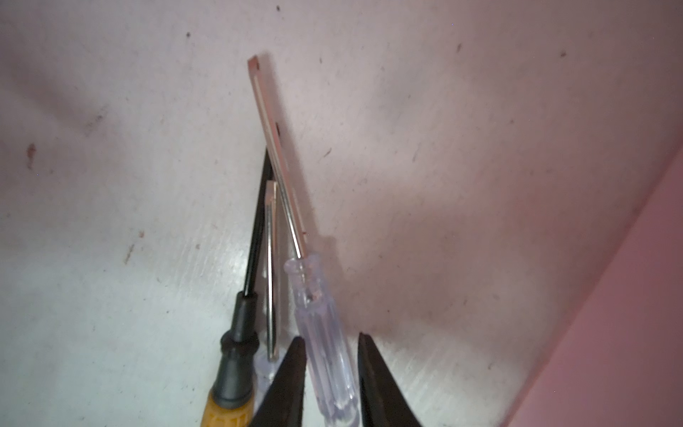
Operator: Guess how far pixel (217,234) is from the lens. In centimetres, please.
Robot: 10.3 centimetres.
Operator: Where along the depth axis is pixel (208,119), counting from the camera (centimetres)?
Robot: 9.5 centimetres.
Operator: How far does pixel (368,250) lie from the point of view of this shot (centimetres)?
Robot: 9.9 centimetres.
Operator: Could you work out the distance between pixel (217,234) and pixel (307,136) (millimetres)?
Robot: 55 millimetres.
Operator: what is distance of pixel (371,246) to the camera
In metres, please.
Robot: 0.099 metres.
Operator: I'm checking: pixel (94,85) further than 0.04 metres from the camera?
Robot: Yep.
